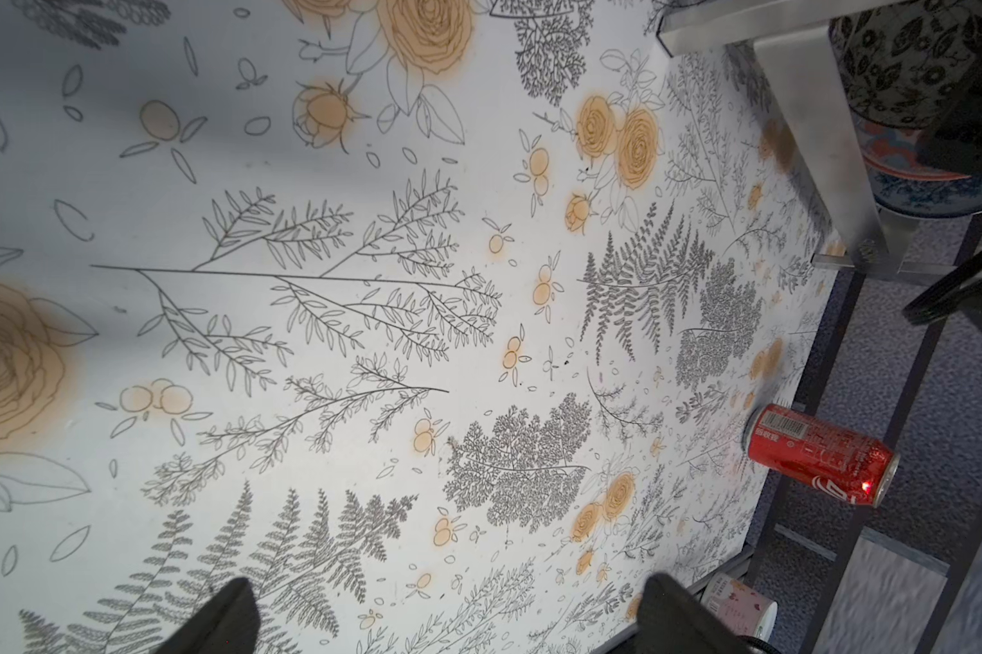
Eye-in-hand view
How wide does the hand have to open to take the red can? 2.4 in
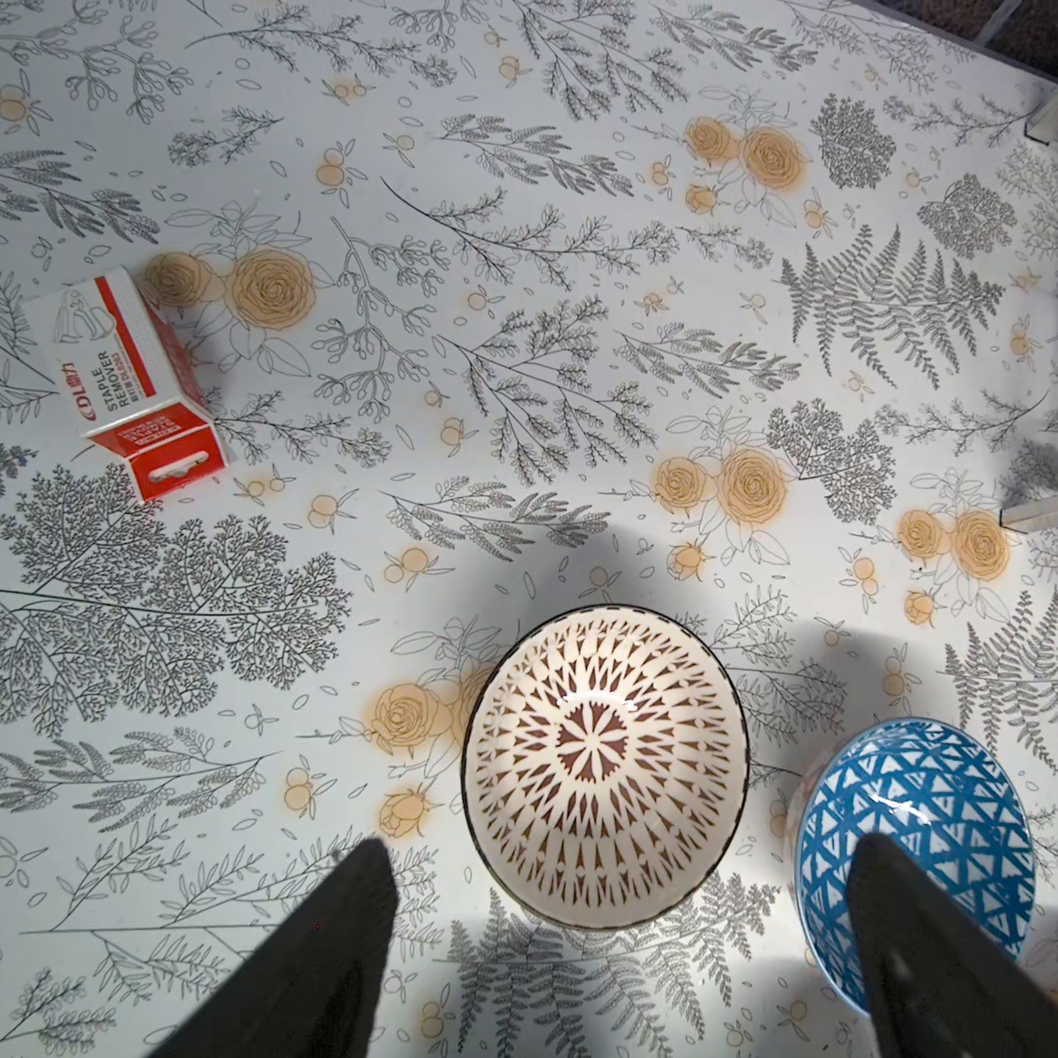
How wide does the hand have to open to take the white lattice bowl at (x=603, y=765)? 4.5 in
